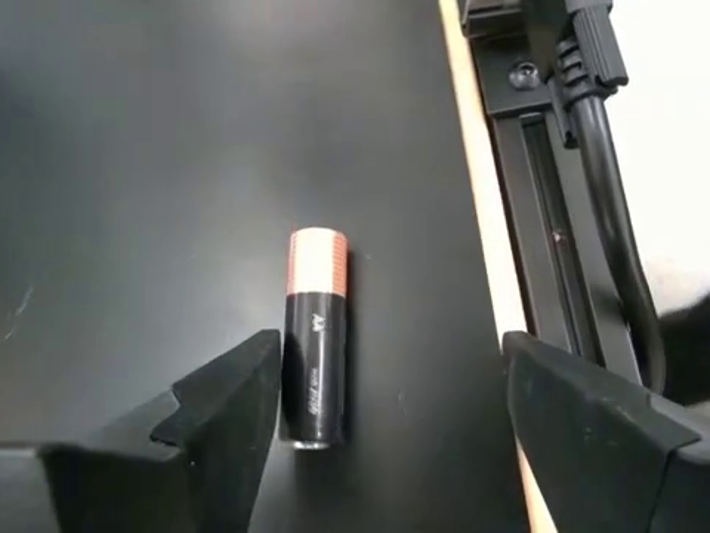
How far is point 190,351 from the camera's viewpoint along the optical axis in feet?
0.449

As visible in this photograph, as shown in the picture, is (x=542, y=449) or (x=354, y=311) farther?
(x=354, y=311)

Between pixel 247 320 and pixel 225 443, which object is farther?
pixel 247 320

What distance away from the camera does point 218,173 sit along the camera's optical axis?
0.497 ft

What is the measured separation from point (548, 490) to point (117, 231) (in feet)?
0.461

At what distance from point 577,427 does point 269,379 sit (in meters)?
0.055

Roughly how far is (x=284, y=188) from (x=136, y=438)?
3.83 inches

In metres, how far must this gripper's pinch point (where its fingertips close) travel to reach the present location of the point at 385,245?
0.035

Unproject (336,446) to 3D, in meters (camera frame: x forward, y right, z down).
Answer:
(0.122, -0.005, 0.046)

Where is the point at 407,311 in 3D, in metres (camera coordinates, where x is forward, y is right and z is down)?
(0.127, 0.014, 0.012)

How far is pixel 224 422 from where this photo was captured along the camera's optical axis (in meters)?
0.071

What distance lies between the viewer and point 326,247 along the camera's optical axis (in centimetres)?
12.2

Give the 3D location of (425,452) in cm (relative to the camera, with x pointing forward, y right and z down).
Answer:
(11.7, 1.7, 4.6)

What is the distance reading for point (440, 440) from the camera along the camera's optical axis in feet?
0.385

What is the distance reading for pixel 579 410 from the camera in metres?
0.074

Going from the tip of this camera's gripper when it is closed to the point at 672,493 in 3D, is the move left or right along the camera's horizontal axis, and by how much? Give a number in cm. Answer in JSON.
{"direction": "right", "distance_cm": 2.9}

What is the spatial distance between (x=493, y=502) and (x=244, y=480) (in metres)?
0.063

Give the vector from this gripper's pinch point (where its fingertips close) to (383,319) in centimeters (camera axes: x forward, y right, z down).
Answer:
(1.9, 0.0, -0.6)

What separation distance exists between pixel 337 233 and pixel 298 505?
7.0cm

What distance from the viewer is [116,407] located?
13.6 cm

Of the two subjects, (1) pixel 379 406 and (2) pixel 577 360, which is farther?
(1) pixel 379 406

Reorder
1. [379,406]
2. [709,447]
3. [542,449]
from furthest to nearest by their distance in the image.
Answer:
[379,406], [542,449], [709,447]

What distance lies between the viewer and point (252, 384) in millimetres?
83

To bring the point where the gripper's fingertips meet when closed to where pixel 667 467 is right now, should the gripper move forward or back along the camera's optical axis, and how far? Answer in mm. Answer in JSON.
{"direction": "back", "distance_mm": 53}

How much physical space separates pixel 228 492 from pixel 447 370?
65 millimetres

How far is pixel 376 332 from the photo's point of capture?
128 mm

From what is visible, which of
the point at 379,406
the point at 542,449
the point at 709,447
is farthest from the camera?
the point at 379,406
